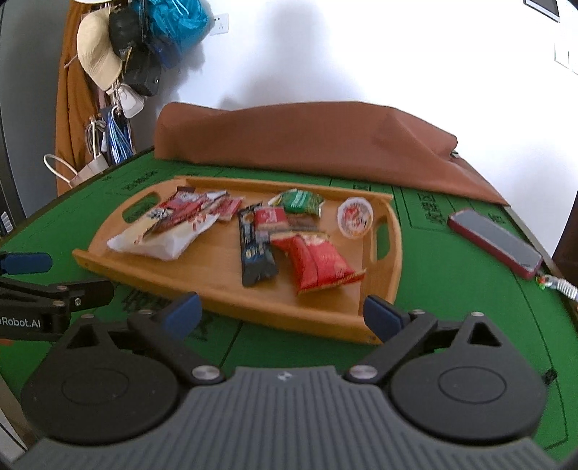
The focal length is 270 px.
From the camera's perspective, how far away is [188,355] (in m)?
0.063

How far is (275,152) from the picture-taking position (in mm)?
557

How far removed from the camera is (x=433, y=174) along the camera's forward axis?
1.525 feet

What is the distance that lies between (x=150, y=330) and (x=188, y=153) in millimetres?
612

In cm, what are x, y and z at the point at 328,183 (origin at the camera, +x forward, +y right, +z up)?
(50.2, 8.2, 8.8)

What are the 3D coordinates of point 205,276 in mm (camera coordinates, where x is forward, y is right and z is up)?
(267, -83, -48)

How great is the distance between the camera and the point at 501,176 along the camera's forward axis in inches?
32.74

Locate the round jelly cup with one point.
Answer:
[355,217]

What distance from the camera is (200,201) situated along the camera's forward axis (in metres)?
0.343

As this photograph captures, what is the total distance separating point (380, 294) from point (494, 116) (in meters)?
1.012

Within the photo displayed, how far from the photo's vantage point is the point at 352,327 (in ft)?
0.622

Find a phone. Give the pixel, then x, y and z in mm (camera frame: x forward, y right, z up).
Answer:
(495, 242), at (297, 298, -18)

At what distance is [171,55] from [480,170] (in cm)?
124.5

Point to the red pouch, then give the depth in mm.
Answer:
(318, 260), 230 mm

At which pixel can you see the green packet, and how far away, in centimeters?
(300, 203), 35.8 centimeters

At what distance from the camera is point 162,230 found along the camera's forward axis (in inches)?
11.18

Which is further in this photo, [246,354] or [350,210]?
[350,210]

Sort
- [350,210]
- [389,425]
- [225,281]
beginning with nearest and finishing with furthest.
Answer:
[389,425]
[225,281]
[350,210]

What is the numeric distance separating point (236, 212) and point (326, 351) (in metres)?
0.243

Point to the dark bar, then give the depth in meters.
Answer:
(255, 250), 0.279 meters

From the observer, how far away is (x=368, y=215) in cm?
31.7

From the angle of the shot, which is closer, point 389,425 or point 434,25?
point 389,425
